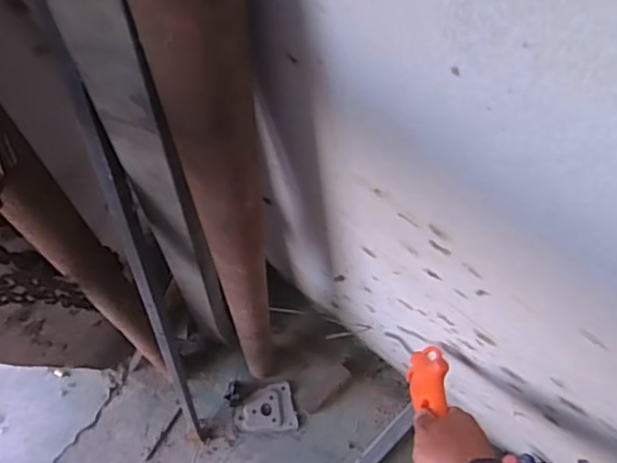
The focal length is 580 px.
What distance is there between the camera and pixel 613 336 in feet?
1.063

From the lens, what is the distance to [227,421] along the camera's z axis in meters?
1.178

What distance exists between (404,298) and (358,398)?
621mm

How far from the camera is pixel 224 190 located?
368 mm

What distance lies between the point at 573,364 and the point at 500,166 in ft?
0.764

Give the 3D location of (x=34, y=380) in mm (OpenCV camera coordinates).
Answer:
(-554, 304, 1201)

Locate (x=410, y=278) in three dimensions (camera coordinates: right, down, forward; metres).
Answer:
(0.095, 0.044, 0.534)

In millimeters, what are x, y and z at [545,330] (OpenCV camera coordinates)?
(165, 69, 393)

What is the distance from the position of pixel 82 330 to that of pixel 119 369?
0.234 meters

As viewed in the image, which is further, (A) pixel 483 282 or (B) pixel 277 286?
(B) pixel 277 286

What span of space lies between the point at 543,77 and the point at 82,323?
3.000 feet

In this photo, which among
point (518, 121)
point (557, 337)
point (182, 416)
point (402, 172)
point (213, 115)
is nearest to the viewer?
point (518, 121)

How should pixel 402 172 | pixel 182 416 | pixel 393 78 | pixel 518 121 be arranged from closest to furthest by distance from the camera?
pixel 518 121 < pixel 393 78 < pixel 402 172 < pixel 182 416

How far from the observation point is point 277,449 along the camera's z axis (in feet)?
3.810

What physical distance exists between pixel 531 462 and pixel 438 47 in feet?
2.857

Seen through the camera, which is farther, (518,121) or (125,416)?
(125,416)

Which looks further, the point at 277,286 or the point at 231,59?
the point at 277,286

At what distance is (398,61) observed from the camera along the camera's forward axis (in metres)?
0.245

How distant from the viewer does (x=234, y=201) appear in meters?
0.384

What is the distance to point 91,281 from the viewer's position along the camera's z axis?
24.39 inches

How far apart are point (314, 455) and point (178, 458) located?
0.273 m

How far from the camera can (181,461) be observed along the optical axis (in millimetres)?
1162

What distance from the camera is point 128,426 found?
1175 mm
